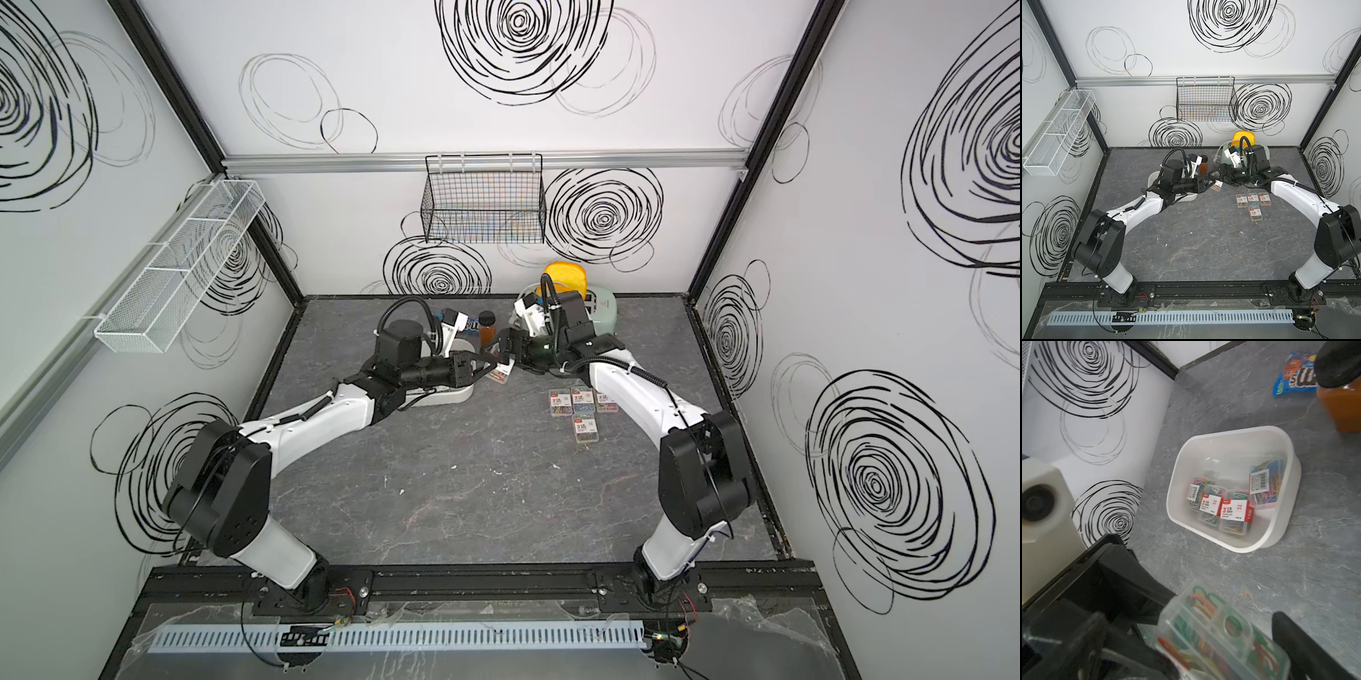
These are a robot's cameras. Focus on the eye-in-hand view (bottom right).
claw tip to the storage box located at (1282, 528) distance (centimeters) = 20.4
